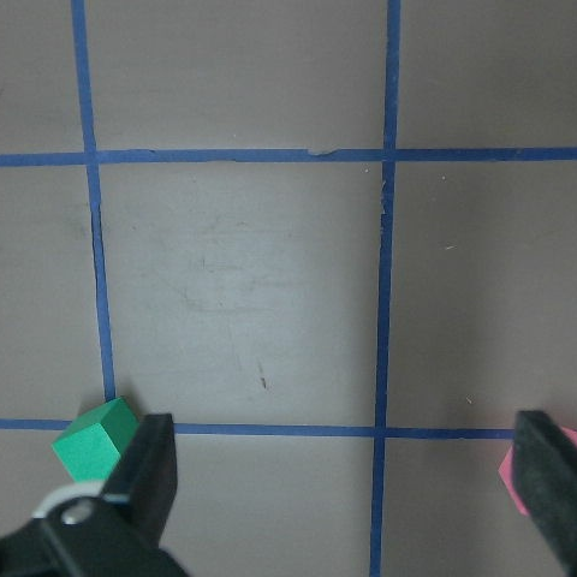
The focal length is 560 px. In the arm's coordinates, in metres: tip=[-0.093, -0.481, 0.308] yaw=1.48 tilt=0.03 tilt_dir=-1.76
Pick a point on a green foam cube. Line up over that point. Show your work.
Green foam cube: at (91, 445)
Going straight down, the gripper lands at: (337, 257)
Offset right in the picture ~ -0.199 m
Offset up in the picture ~ -0.145 m
Picture right, in the arm's axes = (cos(yaw), sin(yaw)) = (cos(1.48), sin(1.48)) = (0.091, 0.996)
Picture up, in the arm's axes = (-sin(yaw), cos(yaw)) = (-0.996, 0.091)
Move = offset right * picture right + offset up * picture up = -0.199 * (0.091, 0.996) + (-0.145) * (-0.996, 0.091) = (0.126, -0.211) m
New position = tip + move = (-0.093, -0.481) + (0.126, -0.211) = (0.033, -0.692) m
Distance to move = sqrt(0.126**2 + (-0.211)**2) = 0.246 m
Lined up before the move (within 0.02 m)? 0.246 >= 0.02, so no
